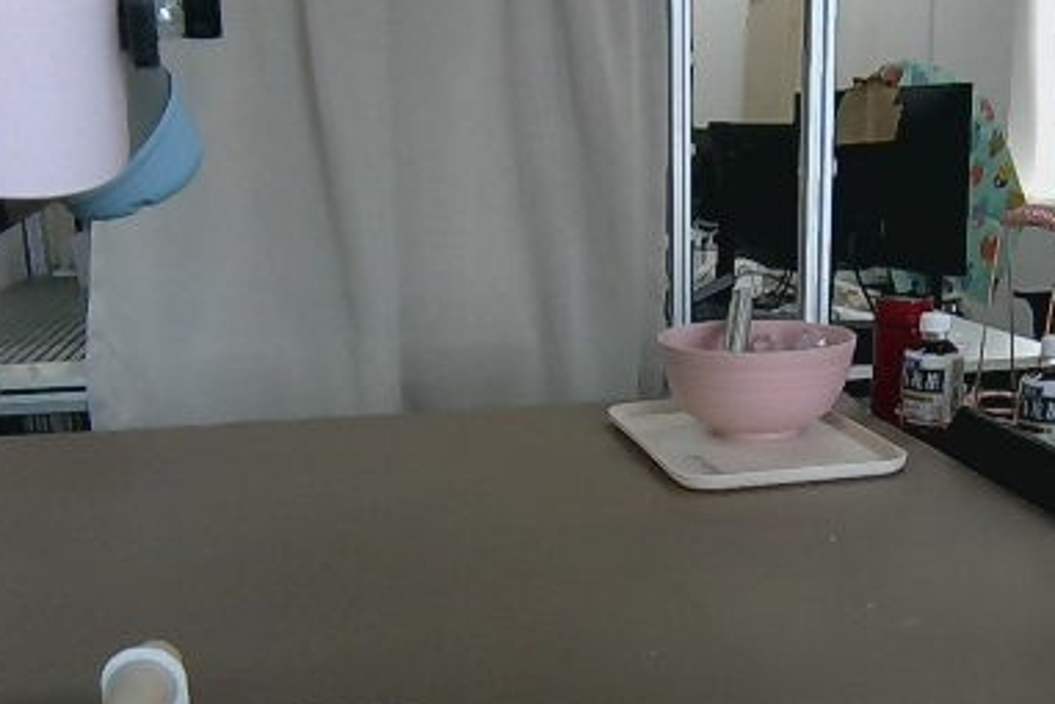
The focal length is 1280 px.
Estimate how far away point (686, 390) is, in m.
1.235
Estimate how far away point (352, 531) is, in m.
0.971
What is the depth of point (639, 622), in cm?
80.2
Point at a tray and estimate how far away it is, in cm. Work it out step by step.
Location: (838, 448)
Edges: (637, 442), (904, 460)
Size in pixels = √((904 − 637)² + (460 − 442)²) = 268 px
True size ≈ 24.7 cm
Depth = focal length × true size / size in pixels = 1280 × 24.7 / 268 = 118.0 cm
